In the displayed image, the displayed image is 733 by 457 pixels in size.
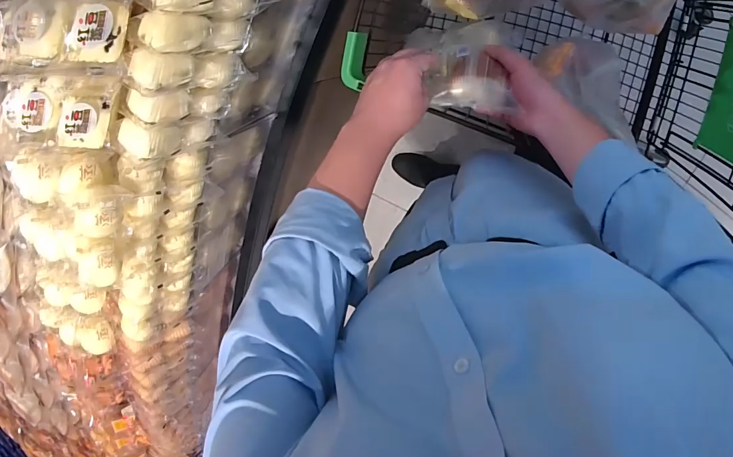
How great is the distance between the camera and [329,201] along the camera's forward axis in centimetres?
37.3

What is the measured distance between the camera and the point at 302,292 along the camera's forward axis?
0.333 metres

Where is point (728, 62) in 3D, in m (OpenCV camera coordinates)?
(0.627, -0.331, 0.478)

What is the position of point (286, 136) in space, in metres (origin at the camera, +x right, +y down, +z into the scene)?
(-0.151, -0.170, 0.741)

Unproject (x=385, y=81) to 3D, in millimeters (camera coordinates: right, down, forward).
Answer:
(17, -167, 446)

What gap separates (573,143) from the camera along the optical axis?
40.9cm

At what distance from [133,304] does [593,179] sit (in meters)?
0.639

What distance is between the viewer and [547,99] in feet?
1.425

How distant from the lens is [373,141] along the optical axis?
0.415m

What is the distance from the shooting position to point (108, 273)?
1.438 feet

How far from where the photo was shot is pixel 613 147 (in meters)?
0.353

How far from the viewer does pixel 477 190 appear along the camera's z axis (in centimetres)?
44.6

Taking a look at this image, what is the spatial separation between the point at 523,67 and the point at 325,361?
0.407 metres

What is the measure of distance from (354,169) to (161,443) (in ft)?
2.709

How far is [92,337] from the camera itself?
0.536 metres
